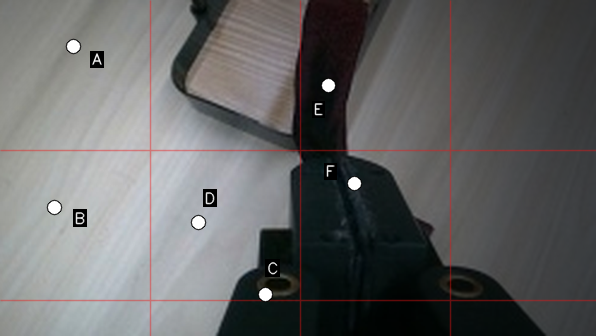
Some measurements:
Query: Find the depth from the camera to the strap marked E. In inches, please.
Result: 5.3 in
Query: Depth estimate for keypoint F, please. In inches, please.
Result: 4.4 in
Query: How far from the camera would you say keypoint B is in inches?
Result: 12.8 in
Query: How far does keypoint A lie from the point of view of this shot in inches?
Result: 14.1 in
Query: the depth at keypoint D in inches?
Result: 12.4 in
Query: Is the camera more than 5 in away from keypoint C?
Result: no
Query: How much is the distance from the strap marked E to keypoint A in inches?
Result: 11.2 in
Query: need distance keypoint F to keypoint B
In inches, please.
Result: 10.7 in
